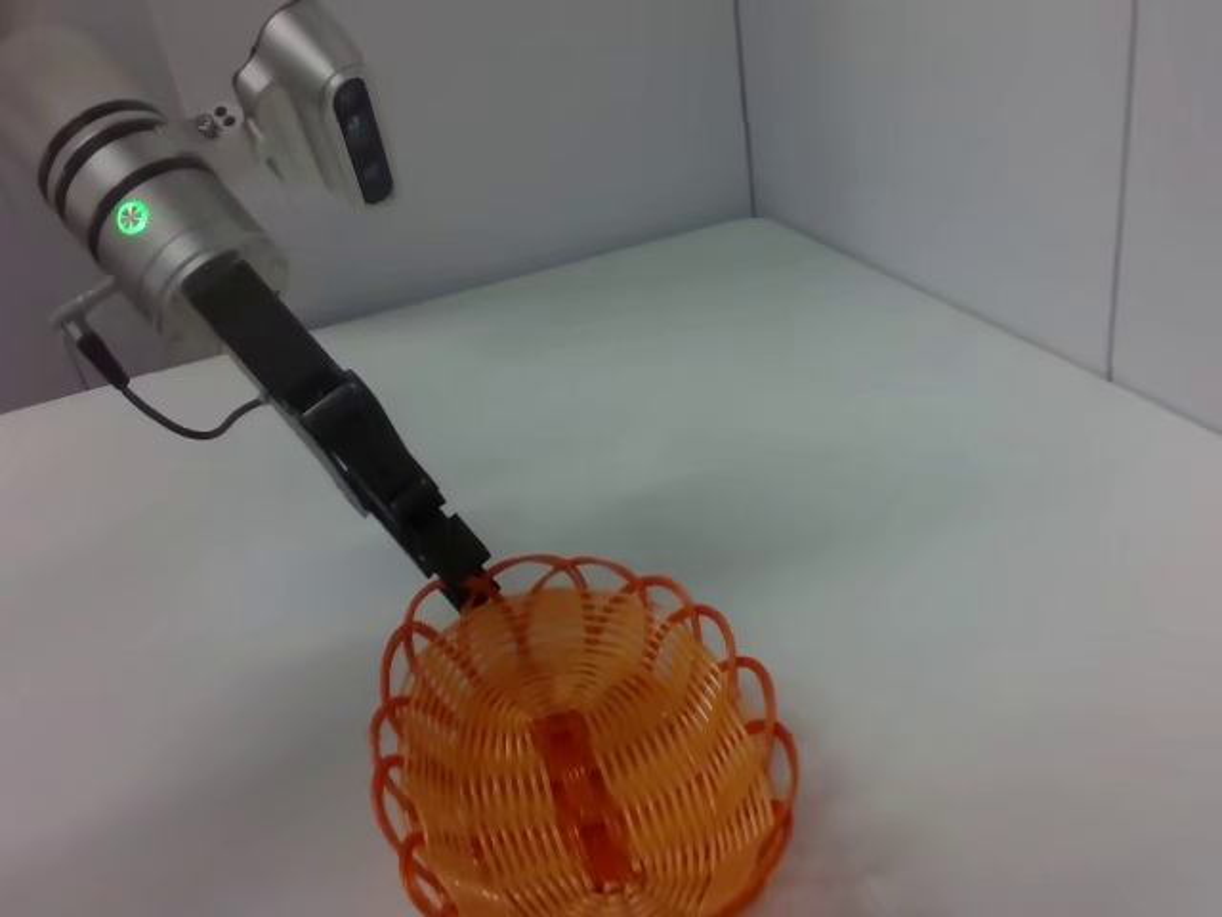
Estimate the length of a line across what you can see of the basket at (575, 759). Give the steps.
True span ≈ 15.0 cm
Edges: (371, 736), (791, 736)
Apparent span = 791 - 371 = 420 px
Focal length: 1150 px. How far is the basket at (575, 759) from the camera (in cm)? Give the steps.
Distance from the camera = focal length * true span / apparent span = 1150 * 15.0 / 420 = 41.1 cm
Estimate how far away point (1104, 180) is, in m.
0.561
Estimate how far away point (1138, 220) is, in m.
0.549
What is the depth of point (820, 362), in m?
0.668
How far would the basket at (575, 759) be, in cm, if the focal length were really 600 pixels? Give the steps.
Distance from the camera = focal length * true span / apparent span = 600 * 15.0 / 420 = 21.4 cm
